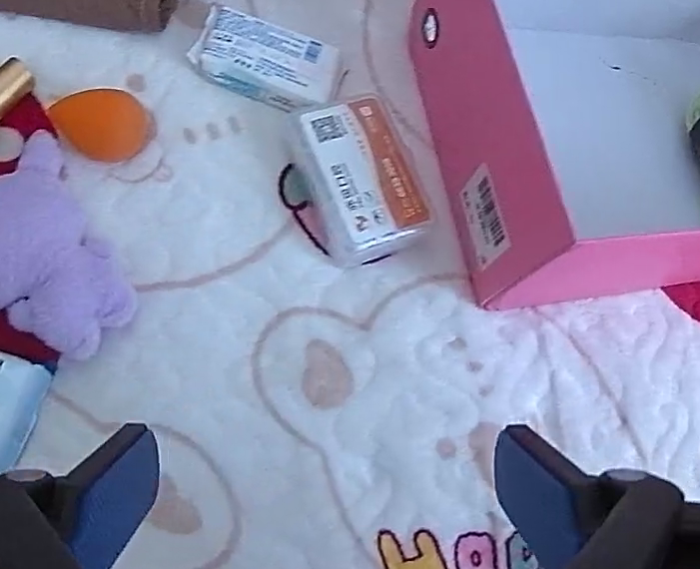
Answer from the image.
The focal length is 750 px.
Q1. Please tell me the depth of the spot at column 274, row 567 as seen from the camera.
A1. ~34.2 cm

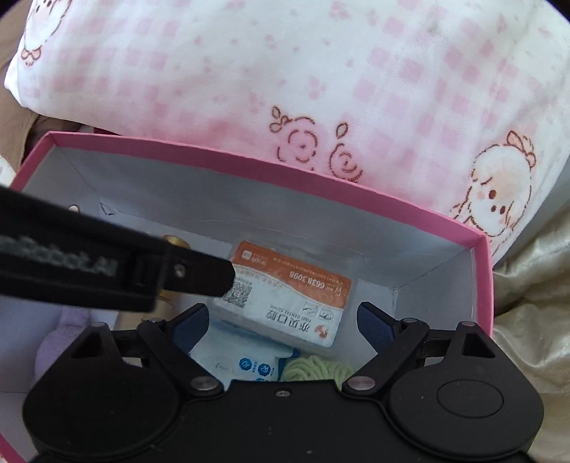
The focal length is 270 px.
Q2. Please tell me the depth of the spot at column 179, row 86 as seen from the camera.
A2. ~16.7 cm

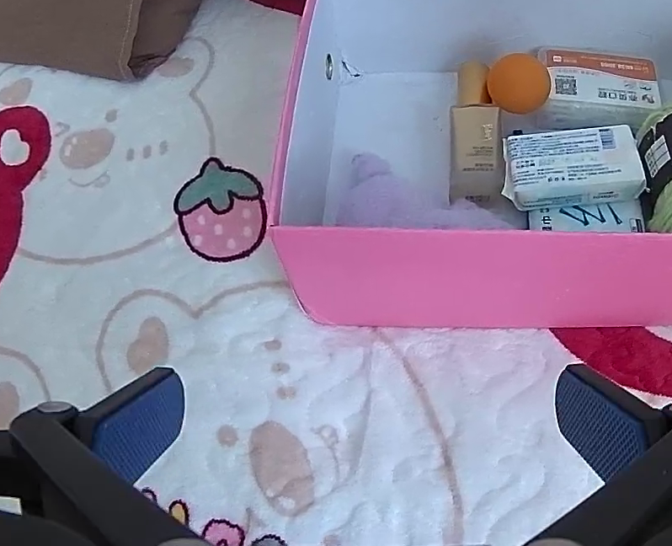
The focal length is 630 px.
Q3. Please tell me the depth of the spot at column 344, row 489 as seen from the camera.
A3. ~31.4 cm

